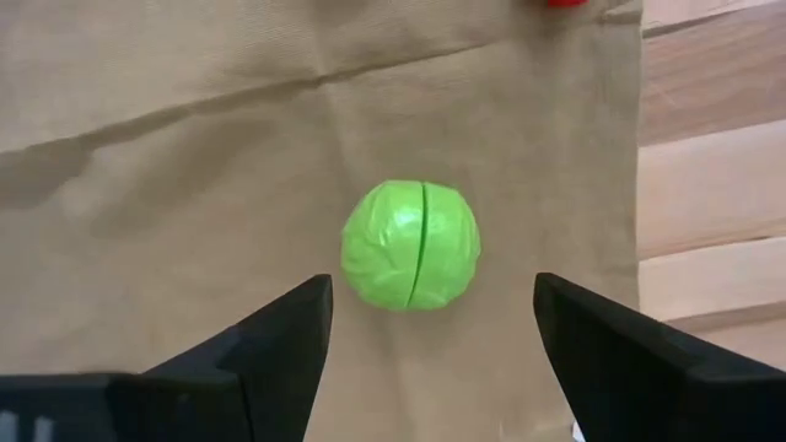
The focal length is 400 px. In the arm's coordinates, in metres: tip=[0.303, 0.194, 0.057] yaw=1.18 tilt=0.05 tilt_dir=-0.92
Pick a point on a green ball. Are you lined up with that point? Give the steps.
Green ball: pixel (412, 246)
Where the gripper would land: (435, 253)
Error right in the picture ≈ -0.007 m
Error up in the picture ≈ 0.002 m
Picture right, in the arm's axes = (cos(yaw), sin(yaw)) = (cos(1.18), sin(1.18)) = (0.381, 0.925)
Picture up, in the arm's axes = (-sin(yaw), cos(yaw)) = (-0.925, 0.381)
Move = error right × picture right + error up × picture up = -0.007 × (0.381, 0.925) + 0.002 × (-0.925, 0.381) = (-0.005, -0.006) m
Target = tip + move = (0.303, 0.194) + (-0.005, -0.006) = (0.298, 0.188) m
Length of the move = √((-0.005)² + (-0.006)²) = 0.008 m
Lined up (within 0.02 m)? 0.008 < 0.02, so yes
